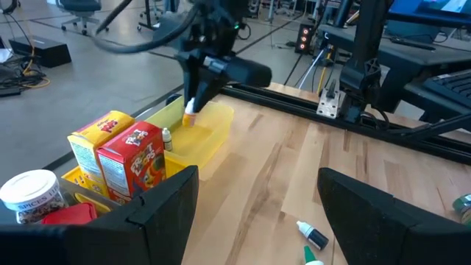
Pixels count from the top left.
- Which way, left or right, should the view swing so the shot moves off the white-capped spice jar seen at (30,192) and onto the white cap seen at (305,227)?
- Right.
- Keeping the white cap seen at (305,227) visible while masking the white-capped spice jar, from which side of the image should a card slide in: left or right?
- Left.
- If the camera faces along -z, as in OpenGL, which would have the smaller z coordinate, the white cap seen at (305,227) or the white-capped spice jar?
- The white cap.
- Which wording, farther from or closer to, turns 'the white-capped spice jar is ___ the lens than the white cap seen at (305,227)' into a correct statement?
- Closer to.
